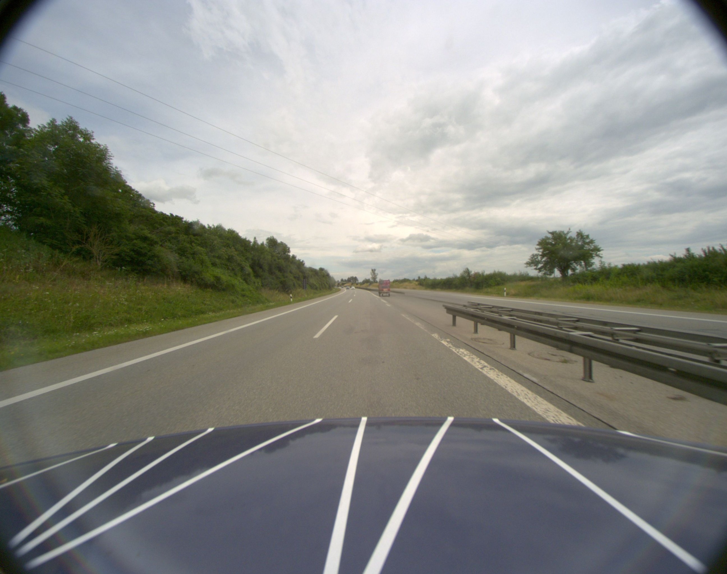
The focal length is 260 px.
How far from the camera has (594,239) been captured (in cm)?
2949

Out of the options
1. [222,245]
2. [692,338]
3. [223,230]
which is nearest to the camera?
[692,338]

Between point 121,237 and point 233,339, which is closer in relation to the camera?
point 233,339

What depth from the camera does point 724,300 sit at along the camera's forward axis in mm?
14466

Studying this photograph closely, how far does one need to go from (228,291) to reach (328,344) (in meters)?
20.5

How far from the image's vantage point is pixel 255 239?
33.9 meters

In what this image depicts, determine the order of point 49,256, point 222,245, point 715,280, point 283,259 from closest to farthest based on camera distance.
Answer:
point 49,256, point 715,280, point 222,245, point 283,259

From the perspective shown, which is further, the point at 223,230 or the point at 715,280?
the point at 223,230

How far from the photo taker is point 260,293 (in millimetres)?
30931

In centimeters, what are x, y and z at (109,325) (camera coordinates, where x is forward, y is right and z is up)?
(1149, -1150, -160)

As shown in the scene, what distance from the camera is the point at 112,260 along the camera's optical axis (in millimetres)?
16065

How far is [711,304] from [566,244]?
1728 centimetres

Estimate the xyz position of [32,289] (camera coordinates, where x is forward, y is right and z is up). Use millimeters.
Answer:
(11263, -14656, 29)

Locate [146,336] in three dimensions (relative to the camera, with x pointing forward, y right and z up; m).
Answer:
(9.29, -7.96, -1.68)

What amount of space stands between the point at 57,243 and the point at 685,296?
37.4 metres

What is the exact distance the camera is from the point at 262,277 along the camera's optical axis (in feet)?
112

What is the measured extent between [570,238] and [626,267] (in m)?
9.34

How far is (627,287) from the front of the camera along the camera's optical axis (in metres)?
20.9

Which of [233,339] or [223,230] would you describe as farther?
[223,230]

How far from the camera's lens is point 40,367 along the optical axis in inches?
239

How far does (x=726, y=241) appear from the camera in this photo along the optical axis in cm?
1639

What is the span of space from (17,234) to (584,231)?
153ft

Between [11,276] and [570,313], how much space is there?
1059 inches
